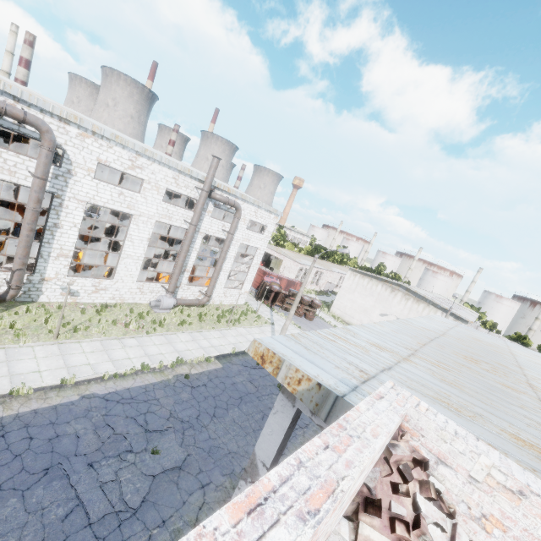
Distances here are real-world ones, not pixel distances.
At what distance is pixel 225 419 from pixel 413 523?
13407 mm

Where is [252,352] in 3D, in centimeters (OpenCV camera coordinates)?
(-30, 134, 444)

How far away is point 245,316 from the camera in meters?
28.2

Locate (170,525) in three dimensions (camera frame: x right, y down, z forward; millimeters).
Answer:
(-3226, 8207, 8711)

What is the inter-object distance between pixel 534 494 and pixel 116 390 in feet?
48.9

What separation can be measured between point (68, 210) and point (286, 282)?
2841 cm

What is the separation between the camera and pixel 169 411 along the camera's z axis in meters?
13.0

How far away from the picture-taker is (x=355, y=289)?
41.2 m

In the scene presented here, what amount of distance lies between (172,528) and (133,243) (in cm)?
1660

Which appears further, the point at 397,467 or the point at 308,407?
the point at 308,407

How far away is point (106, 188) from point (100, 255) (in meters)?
12.8

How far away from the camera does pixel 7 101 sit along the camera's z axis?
12875 mm

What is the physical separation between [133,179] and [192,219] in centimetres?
1952

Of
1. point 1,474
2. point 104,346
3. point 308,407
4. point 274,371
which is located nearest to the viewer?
point 308,407

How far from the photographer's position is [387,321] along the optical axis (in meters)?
10.4

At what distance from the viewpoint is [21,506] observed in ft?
25.5

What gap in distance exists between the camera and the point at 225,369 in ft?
58.7

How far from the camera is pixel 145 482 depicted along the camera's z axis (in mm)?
9617

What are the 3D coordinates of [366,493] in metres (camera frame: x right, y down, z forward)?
(0.80, 1.86, 2.26)

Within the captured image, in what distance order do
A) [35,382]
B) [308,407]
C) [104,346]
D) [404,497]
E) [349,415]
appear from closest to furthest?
[349,415] → [404,497] → [308,407] → [35,382] → [104,346]

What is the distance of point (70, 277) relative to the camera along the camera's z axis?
17.8 metres

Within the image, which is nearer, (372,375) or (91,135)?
(372,375)
